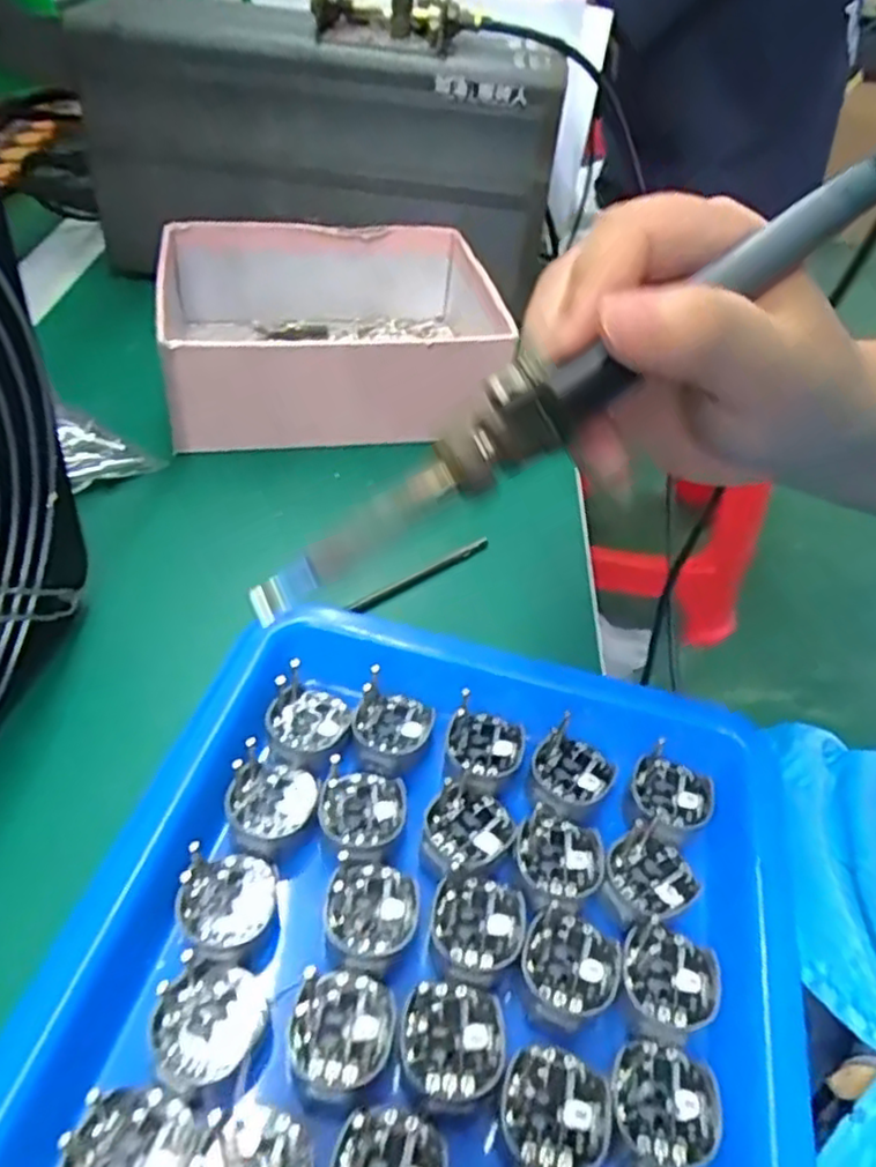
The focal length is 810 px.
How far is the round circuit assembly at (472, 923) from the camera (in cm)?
21.9
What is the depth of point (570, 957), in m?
0.21
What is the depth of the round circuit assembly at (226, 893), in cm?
21.6
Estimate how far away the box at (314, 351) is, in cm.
42.2
